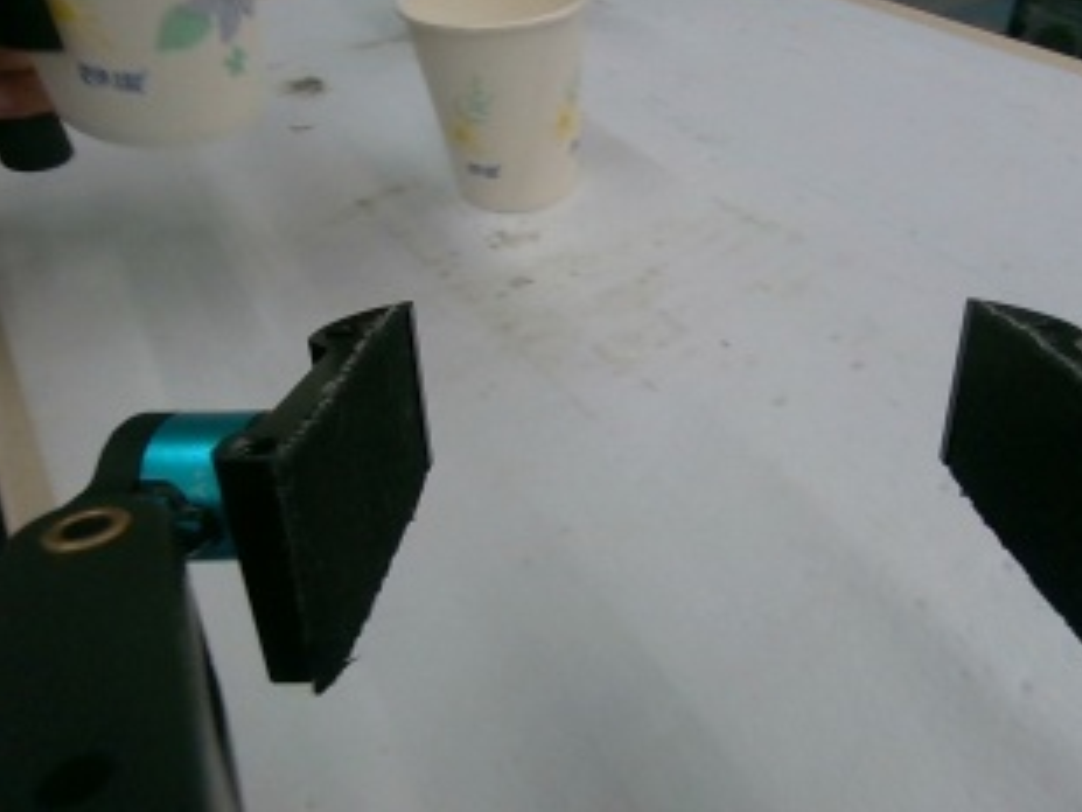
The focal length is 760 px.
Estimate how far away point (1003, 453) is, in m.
0.101
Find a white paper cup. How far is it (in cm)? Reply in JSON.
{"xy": [495, 103], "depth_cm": 28.8}
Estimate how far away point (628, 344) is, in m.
0.264
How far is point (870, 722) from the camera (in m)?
0.171
